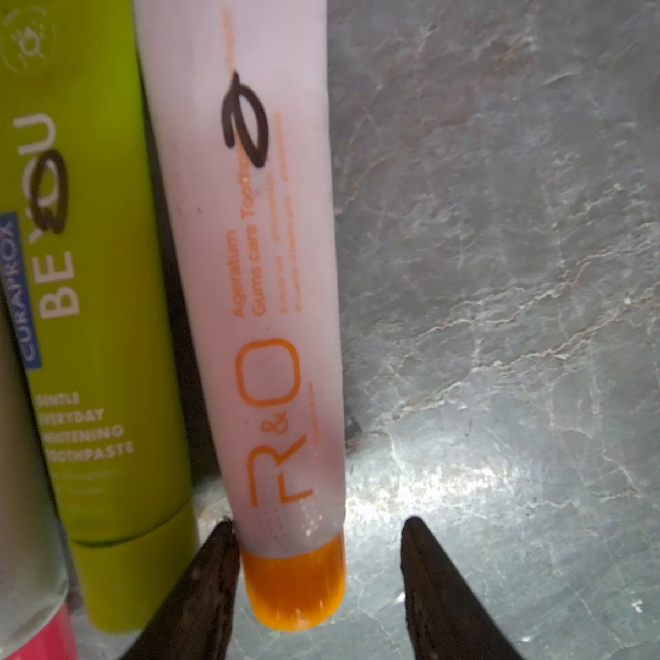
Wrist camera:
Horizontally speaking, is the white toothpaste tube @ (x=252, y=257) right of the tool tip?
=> no
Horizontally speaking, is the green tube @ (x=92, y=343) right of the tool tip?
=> no
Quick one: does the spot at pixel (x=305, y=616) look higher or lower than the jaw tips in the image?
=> The spot at pixel (x=305, y=616) is lower in the image.
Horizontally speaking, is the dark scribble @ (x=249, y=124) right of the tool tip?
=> no
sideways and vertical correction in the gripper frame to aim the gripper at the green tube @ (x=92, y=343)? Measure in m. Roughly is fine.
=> It's 0.05 meters left and 0.05 meters up in the gripper's frame.
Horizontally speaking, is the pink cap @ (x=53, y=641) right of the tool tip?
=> no
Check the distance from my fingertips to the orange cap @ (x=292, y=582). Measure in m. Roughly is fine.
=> approx 0.01 meters
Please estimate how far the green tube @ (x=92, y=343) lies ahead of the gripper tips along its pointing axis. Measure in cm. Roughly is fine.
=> About 1 centimeter, forward only.
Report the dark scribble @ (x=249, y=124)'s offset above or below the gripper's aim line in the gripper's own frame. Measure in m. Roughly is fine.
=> Shift 0.09 meters up.
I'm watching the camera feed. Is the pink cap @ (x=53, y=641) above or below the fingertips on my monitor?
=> The pink cap @ (x=53, y=641) appears below the fingertips in the picture.
